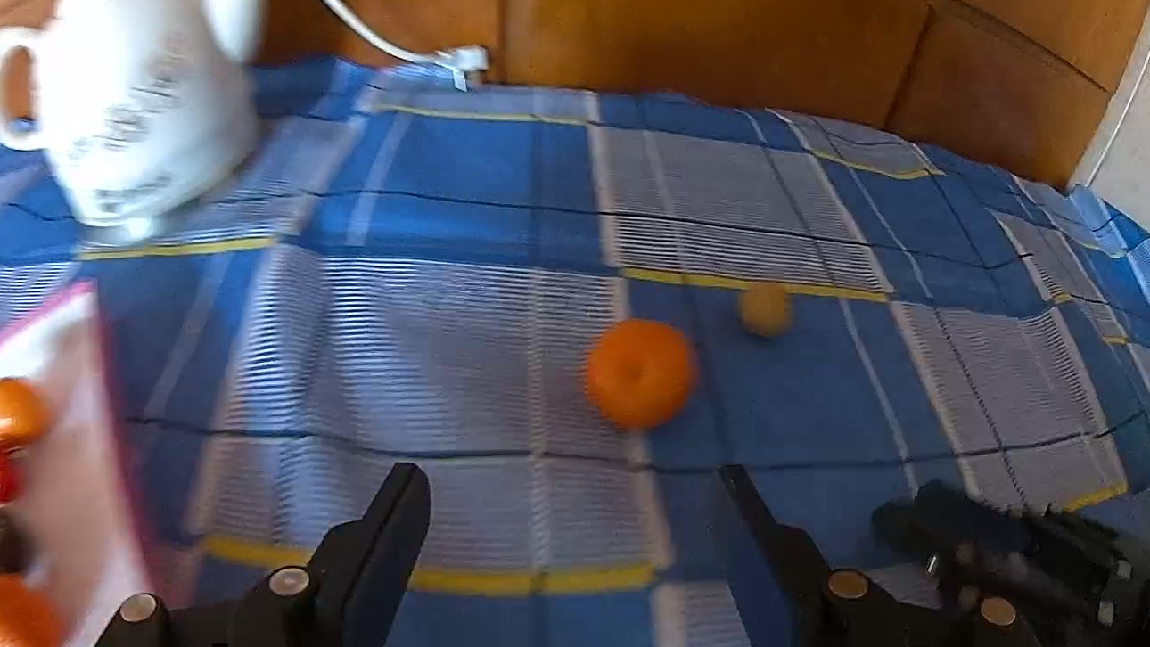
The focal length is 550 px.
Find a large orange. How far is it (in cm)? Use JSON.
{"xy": [642, 361], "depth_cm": 19.9}
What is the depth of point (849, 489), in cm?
20.5
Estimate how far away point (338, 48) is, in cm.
39.3
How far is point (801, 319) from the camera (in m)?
0.27
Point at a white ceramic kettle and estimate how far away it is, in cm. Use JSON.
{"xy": [142, 95], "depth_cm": 21.0}
